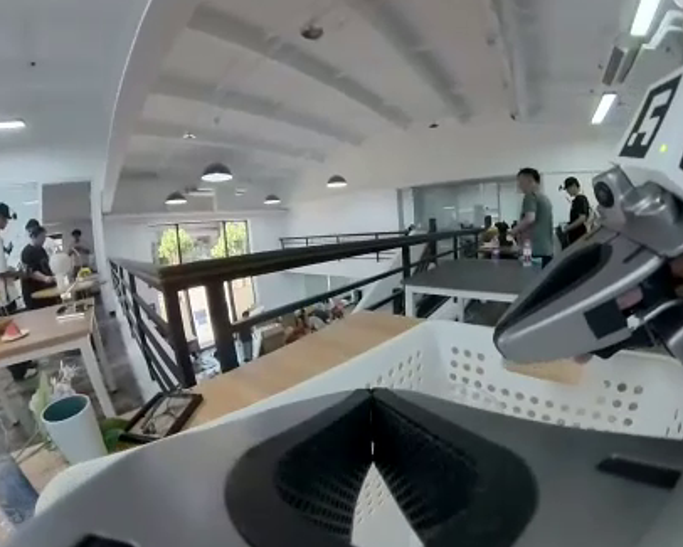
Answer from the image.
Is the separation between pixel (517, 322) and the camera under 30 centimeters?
Yes
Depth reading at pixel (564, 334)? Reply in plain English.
Approximately 10 centimeters.
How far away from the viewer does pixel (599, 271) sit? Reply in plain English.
Roughly 10 centimeters.
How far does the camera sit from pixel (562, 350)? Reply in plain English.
Depth: 11 centimeters.
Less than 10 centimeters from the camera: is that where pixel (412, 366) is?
No
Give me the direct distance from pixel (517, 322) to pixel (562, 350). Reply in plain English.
~3 centimeters
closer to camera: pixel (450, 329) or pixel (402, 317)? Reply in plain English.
Should be pixel (450, 329).
